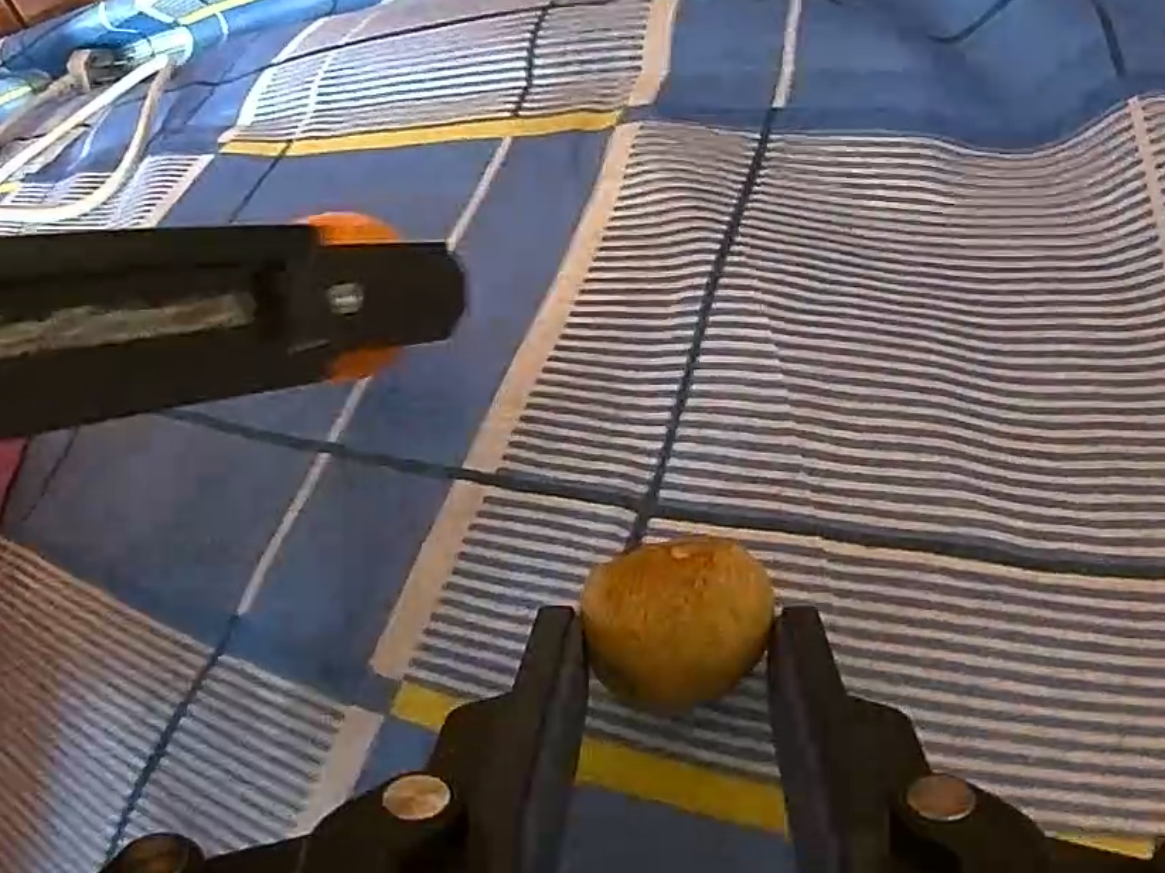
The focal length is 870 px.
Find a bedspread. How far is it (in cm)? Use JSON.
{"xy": [977, 333], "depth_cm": 15.8}
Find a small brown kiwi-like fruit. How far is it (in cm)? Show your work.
Location: (678, 627)
Edges: (586, 635), (774, 614)
Apparent size = √((774 - 586)² + (635 - 614)²) = 189 px
Real size ≈ 2.5 cm
Distance from the camera = focal length · real size / apparent size = 870 · 2.5 / 189 = 11.5 cm
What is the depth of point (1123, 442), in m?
0.136
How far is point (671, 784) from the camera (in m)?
0.122
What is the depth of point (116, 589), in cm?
16.9
